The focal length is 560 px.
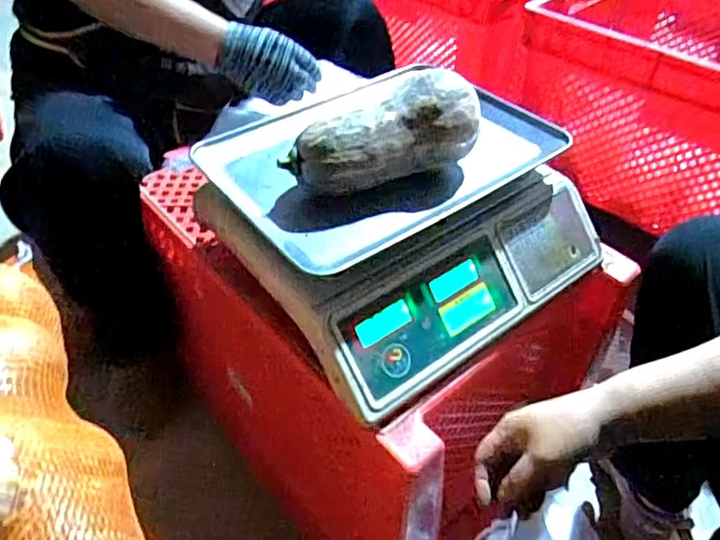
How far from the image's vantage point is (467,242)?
528mm

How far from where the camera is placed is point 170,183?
2.411ft

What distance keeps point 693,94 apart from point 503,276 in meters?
0.518

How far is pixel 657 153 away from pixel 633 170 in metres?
0.051

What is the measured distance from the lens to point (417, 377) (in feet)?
1.605

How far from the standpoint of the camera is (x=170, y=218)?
2.232ft

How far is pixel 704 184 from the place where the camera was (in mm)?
873

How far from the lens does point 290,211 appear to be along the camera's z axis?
0.518 m

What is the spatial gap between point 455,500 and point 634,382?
359mm

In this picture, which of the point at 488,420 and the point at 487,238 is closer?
the point at 487,238

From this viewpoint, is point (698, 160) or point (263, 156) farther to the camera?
point (698, 160)

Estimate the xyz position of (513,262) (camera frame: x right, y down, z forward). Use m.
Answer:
(0.151, -0.007, 0.550)

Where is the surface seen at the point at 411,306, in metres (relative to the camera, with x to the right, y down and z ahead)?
(0.046, 0.032, 0.494)

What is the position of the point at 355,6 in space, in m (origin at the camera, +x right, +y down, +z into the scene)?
(-0.008, -0.488, 1.036)

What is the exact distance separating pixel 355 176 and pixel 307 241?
72 millimetres

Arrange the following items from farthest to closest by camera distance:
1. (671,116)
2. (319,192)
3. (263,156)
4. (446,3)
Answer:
(446,3)
(671,116)
(263,156)
(319,192)

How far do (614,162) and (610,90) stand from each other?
12.2 cm

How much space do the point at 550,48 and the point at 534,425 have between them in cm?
69.8

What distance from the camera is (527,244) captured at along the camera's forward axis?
55.6cm

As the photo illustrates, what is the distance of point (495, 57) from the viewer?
3.439 feet

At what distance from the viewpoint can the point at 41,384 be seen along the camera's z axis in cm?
46.9

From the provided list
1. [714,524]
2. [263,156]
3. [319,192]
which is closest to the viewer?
[319,192]

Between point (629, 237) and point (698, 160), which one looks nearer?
point (698, 160)
